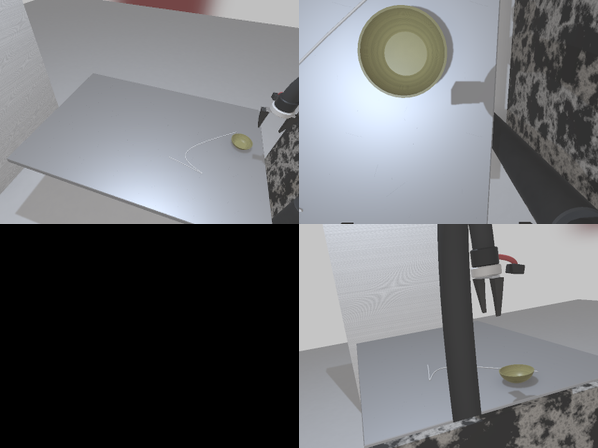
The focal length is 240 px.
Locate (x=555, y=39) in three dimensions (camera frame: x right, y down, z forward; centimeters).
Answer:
(26.3, -17.8, 60.3)

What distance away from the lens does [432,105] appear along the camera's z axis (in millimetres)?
327

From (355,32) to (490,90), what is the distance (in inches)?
7.63

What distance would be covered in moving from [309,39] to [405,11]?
0.136 meters

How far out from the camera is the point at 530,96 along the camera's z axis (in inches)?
29.88

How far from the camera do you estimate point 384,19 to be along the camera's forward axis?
28.1cm

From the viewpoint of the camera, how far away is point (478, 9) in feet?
0.994

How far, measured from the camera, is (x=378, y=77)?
297mm

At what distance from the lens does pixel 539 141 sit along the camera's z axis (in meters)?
0.687

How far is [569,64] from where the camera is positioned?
537 millimetres

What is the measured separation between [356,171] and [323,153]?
2.14 inches

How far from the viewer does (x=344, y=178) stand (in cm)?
34.6

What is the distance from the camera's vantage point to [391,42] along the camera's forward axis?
303 millimetres

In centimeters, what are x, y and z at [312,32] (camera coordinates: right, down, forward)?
(-17.7, -10.3, 30.0)

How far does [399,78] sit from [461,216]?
0.761ft

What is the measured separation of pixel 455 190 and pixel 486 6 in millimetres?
261

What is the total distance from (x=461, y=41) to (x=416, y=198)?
240 mm

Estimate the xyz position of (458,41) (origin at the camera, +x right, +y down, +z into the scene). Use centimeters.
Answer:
(1.3, -9.1, 31.0)
